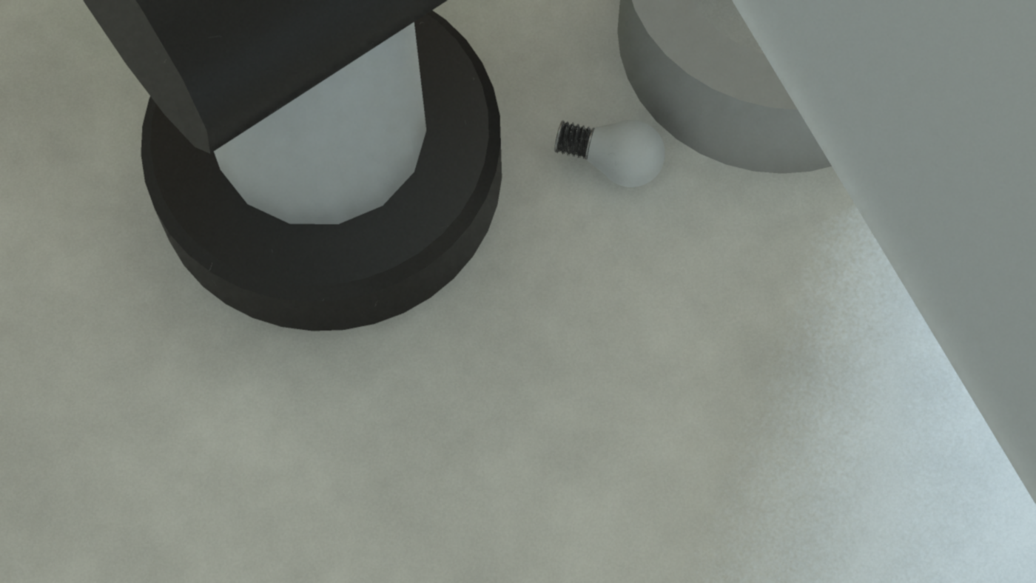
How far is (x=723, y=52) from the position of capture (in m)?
0.603

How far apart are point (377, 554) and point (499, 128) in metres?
0.148

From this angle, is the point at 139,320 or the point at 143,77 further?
the point at 139,320

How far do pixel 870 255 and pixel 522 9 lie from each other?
0.155 m

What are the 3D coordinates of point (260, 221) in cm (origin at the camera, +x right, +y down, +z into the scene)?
(-8.5, -2.3, 59.5)

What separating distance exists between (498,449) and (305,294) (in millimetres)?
82

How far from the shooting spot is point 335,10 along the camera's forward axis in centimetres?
46.2

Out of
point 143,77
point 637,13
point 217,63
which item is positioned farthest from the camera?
point 637,13

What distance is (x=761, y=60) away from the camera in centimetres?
60.2

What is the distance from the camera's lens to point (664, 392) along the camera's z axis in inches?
23.98

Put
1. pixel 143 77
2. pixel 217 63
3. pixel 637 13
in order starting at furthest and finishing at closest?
pixel 637 13 > pixel 143 77 > pixel 217 63

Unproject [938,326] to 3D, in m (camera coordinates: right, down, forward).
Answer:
(0.035, 0.003, 0.149)

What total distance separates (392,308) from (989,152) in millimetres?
488

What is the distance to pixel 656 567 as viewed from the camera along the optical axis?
587 mm

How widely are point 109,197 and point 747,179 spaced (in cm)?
22.4

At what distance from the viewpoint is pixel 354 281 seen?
58.7 centimetres

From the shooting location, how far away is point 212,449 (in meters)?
0.603

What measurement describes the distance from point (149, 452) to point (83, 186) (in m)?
0.102

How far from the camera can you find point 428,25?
622 millimetres

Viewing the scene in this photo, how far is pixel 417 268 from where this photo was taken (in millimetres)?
592

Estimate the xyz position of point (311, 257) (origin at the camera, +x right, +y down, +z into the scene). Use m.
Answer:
(-0.067, -0.011, 0.590)

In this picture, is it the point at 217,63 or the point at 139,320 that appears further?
the point at 139,320

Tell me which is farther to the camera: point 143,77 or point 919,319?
point 919,319
